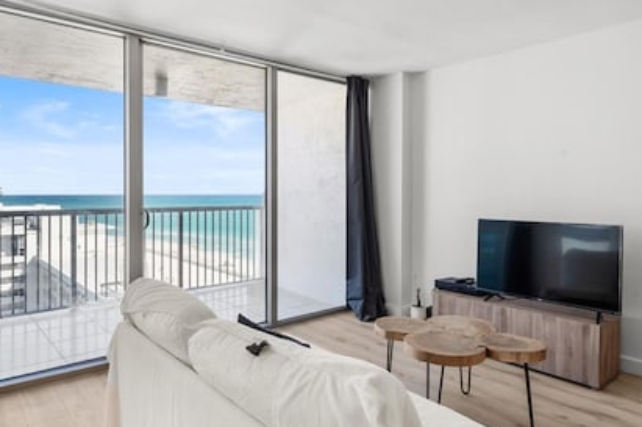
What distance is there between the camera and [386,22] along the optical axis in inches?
123

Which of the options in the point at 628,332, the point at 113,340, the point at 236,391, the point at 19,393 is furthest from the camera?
the point at 628,332

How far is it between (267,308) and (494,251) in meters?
1.94

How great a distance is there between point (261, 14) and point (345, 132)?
76.5 inches

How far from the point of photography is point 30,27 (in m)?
2.94

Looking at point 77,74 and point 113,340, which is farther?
point 77,74

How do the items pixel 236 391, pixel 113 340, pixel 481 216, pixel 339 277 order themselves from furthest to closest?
pixel 339 277, pixel 481 216, pixel 113 340, pixel 236 391

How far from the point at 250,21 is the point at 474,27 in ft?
5.14

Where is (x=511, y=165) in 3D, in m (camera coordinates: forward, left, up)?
(3.86, -1.56, 0.41)

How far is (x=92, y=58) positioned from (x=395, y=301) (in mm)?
3460

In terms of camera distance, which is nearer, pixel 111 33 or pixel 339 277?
pixel 111 33

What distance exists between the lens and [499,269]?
354 cm

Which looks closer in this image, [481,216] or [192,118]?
[481,216]

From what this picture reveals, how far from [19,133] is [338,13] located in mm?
3882

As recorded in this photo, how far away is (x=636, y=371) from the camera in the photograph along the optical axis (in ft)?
10.7

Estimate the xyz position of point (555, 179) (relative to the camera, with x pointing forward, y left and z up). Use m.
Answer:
(3.61, -1.79, 0.27)

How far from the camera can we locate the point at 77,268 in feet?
14.3

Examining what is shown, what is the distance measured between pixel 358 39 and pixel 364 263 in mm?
2105

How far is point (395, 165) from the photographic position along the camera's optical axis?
4566 mm

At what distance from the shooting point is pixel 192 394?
1.38m

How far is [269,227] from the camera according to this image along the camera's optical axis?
402 centimetres

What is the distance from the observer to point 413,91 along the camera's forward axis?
455 cm

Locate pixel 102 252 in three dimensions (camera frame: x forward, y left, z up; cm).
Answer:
(451, 218, -38)
